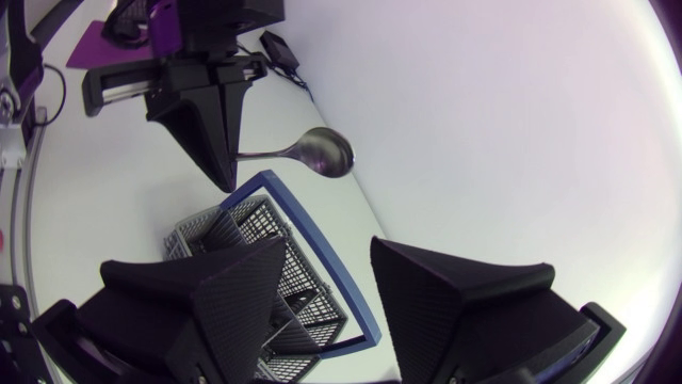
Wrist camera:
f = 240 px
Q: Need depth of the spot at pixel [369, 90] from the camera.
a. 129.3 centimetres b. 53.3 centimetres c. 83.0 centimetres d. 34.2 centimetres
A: c
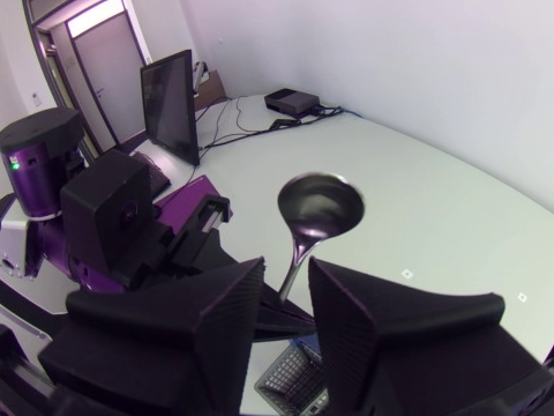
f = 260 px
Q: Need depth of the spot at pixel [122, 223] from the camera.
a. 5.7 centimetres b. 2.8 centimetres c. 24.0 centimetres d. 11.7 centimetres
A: d
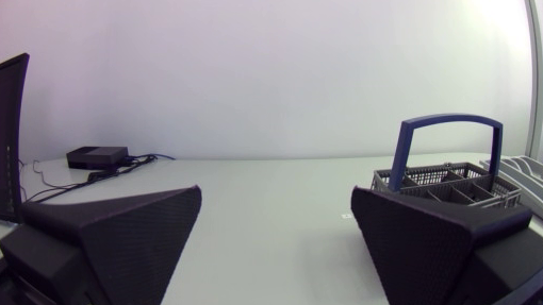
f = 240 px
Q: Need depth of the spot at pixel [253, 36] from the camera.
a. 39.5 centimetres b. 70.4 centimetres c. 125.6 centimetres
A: b
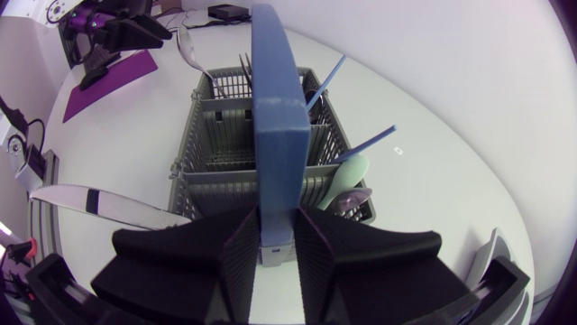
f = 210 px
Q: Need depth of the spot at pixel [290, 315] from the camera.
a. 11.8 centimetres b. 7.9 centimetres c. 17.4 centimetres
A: c
